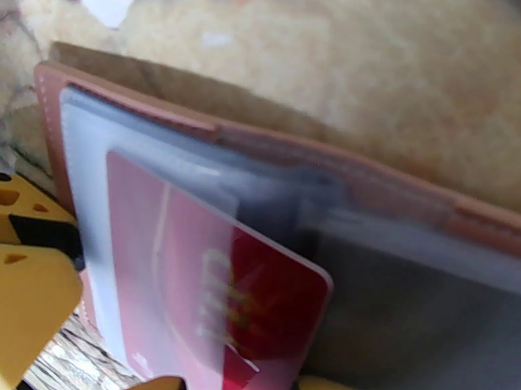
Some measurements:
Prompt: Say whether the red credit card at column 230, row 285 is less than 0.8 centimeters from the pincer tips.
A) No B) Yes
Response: A

